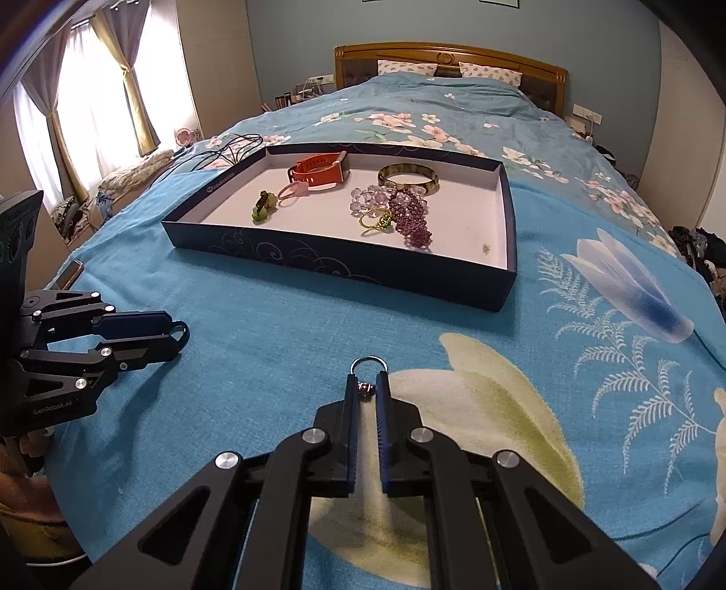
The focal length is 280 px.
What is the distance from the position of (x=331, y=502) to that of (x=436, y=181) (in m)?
0.272

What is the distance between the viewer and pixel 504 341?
14.1 cm

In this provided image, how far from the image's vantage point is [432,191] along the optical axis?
24.7cm

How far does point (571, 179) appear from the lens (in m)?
0.516

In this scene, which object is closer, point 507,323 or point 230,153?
point 507,323

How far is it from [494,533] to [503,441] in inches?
2.44

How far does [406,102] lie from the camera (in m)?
0.828

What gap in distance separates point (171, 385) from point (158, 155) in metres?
2.412

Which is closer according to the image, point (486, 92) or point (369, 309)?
point (369, 309)

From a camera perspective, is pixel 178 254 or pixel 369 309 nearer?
pixel 369 309

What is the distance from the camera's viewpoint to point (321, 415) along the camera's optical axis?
0.095 meters

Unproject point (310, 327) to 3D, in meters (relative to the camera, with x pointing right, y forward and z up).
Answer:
(-0.030, 0.156, -0.008)

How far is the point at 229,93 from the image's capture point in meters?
1.752

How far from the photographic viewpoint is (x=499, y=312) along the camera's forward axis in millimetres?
153

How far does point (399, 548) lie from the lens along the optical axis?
0.082 m

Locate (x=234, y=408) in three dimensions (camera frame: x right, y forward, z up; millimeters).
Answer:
(-67, 127, -48)

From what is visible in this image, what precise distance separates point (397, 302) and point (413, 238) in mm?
61
